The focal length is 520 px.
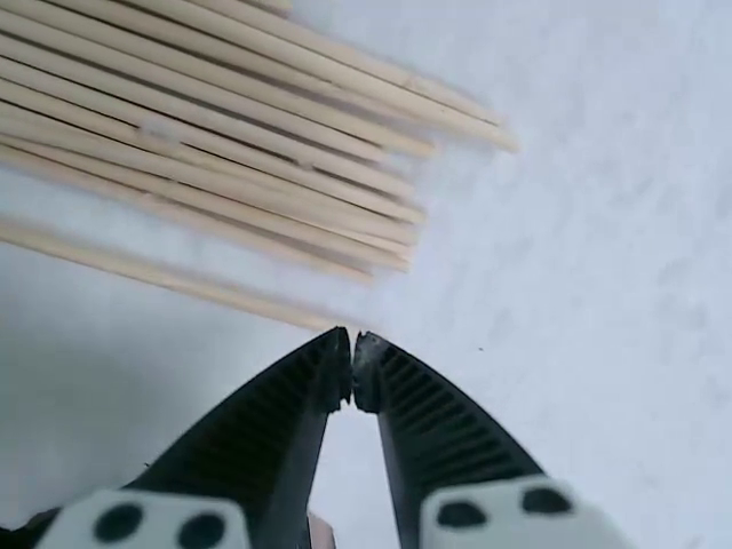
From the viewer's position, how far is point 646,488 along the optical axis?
21.7 centimetres

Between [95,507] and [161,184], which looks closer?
[95,507]

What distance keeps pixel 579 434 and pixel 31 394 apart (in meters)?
0.208

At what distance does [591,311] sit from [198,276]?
0.140 m

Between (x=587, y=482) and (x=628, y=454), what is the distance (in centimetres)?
2.0

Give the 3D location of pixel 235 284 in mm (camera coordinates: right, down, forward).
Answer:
(-43, 6, 180)

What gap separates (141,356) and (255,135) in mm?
90

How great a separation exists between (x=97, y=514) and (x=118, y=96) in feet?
0.408

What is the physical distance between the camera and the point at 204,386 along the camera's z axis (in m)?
0.192

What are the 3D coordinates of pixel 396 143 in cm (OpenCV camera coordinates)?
(1.2, -4.0, 16.6)

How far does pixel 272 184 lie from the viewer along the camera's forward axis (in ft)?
0.551

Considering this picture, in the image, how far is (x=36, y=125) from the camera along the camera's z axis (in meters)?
0.156

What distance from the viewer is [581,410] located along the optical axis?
0.664 ft

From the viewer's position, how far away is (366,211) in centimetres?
17.3

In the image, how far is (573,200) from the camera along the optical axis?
0.574 ft

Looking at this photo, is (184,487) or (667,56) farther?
(667,56)

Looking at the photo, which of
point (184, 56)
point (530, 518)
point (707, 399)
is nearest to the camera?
point (530, 518)

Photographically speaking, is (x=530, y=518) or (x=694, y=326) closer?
(x=530, y=518)

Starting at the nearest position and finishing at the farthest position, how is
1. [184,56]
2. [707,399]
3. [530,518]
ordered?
[530,518], [184,56], [707,399]

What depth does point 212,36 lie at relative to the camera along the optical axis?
153 millimetres

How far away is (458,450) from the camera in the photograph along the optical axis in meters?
0.091

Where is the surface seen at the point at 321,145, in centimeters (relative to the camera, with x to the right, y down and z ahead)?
(-1.2, -3.9, 16.6)

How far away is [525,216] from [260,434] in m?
0.119
